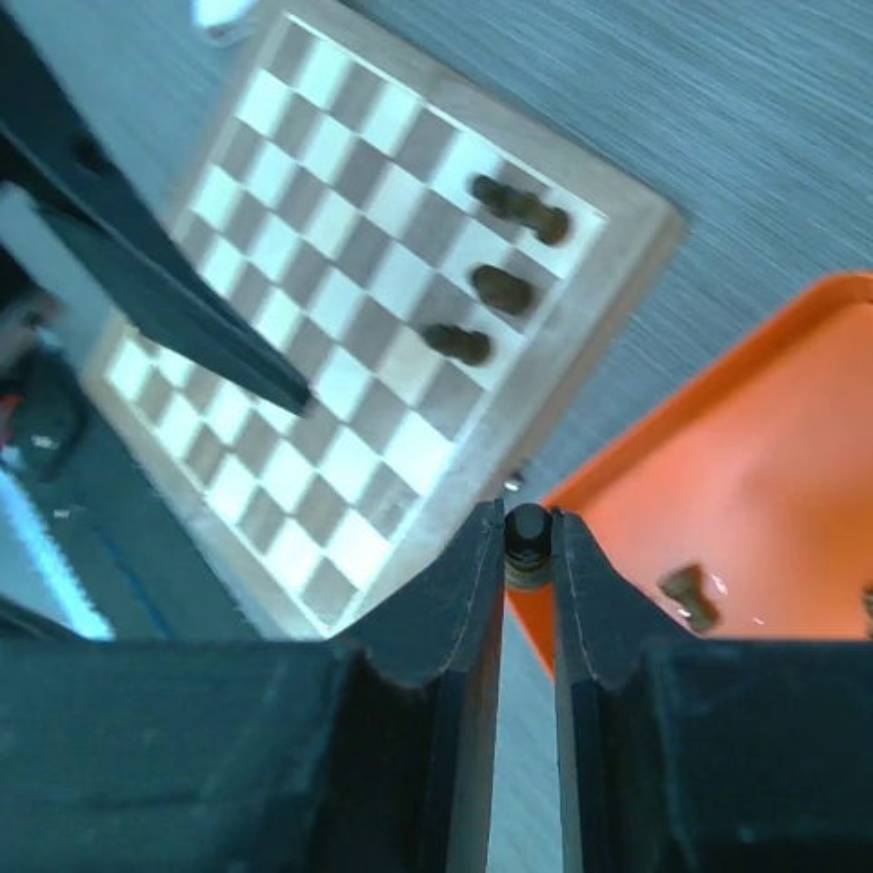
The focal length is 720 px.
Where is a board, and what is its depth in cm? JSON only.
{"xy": [330, 217], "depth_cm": 37.4}
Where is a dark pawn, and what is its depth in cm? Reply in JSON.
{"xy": [511, 204], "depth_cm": 29.1}
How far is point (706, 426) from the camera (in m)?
0.307
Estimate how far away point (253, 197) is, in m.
0.401
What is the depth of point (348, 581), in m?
0.361
